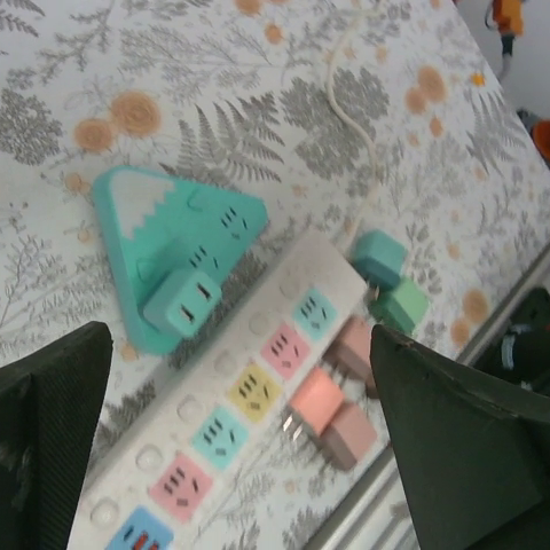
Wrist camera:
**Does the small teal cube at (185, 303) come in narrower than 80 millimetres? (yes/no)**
yes

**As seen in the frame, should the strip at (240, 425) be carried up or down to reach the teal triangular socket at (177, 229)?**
up

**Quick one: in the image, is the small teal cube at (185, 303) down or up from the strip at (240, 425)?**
up

